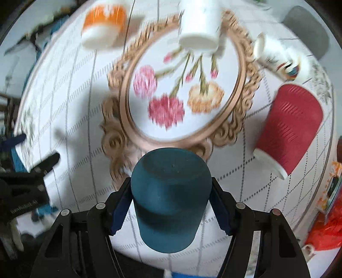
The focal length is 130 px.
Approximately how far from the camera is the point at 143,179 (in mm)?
82

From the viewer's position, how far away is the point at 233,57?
0.522 ft

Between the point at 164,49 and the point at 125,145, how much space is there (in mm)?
161

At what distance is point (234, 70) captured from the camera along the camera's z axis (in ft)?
0.528

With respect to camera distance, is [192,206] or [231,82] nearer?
[192,206]

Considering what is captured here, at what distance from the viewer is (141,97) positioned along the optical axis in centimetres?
17.2

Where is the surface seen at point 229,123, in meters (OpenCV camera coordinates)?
(0.084, -0.030, 0.168)

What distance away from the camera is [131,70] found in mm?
170

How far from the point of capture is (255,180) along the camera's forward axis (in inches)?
6.69

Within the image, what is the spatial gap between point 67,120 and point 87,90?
67mm

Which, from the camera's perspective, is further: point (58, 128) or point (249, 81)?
point (58, 128)

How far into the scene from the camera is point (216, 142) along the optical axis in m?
0.171

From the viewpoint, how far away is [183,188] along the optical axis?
0.250ft

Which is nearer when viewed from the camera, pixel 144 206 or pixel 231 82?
pixel 144 206

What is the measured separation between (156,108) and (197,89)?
61mm

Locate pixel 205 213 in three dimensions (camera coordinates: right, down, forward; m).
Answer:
(0.056, 0.107, 0.180)

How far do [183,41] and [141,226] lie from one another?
0.239 m
